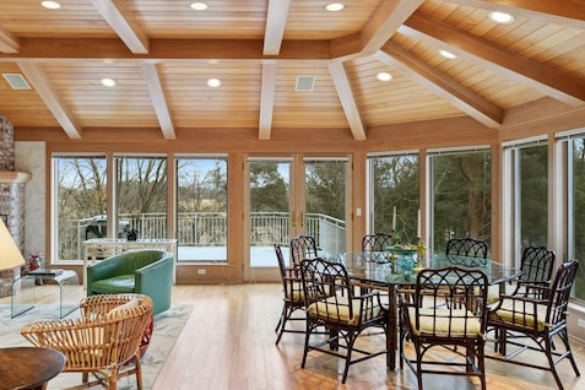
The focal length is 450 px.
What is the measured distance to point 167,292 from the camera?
5.37 meters

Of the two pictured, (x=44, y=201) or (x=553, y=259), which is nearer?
(x=553, y=259)

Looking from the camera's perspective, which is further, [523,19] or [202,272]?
[202,272]

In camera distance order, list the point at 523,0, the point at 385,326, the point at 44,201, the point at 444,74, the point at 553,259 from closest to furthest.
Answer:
the point at 523,0 → the point at 385,326 → the point at 553,259 → the point at 444,74 → the point at 44,201

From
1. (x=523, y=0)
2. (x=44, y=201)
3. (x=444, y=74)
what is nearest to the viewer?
(x=523, y=0)

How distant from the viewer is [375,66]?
5.84m

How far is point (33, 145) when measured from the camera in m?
7.07

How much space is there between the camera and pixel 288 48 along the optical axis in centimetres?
514

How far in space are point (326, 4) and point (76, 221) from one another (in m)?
5.48

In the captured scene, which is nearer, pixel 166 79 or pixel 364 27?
pixel 364 27

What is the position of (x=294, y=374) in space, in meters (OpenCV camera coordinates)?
(0.01, 1.50, 3.75)

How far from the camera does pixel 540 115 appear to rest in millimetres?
5318

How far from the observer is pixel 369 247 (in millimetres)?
6778

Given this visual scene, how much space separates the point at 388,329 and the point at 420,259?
40.4 inches

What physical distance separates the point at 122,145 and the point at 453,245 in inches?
207

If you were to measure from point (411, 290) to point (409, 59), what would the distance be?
9.36ft

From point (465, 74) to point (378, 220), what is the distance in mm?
2712

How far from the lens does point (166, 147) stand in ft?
23.9

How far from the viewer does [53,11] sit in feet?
13.7

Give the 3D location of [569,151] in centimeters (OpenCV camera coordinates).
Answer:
(299, -47, 514)

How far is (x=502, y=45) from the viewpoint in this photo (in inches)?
182

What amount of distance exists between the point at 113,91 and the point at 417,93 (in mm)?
4251

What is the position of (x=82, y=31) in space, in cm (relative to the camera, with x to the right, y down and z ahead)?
(-227, -177, 465)
